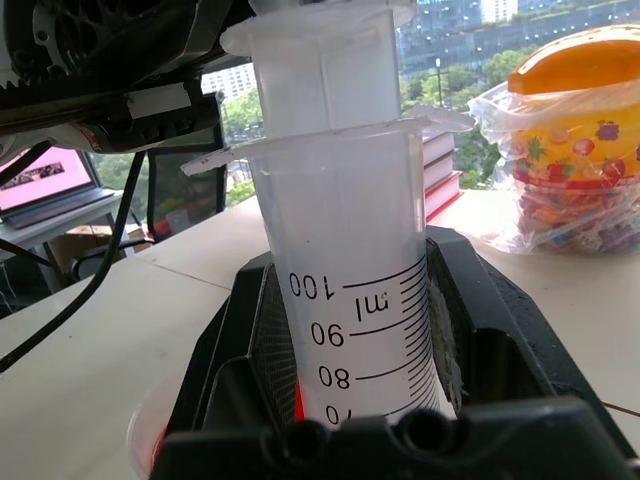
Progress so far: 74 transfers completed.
Query: Range to the barrel near (345, 251) in cm?
Result: 7.3 cm
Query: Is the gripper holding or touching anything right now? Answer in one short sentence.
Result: It has a large translucent plastic syringe between its black jaws.
Query: What is the depth value of the spot at pixel (206, 347) in cm?
Result: 6.8 cm
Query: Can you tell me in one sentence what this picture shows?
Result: A large plastic syringe with black markings sits between black gripper jaws above a pale table, with a colourful container in a clear plastic bag, some stacked books and a laptop in the background.
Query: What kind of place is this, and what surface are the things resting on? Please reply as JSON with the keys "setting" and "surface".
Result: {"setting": "a room like an office or lab, beside a window overlooking trees and buildings", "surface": "a pale tabletop"}
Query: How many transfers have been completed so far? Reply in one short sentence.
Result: So far, 74 transfers have been completed.
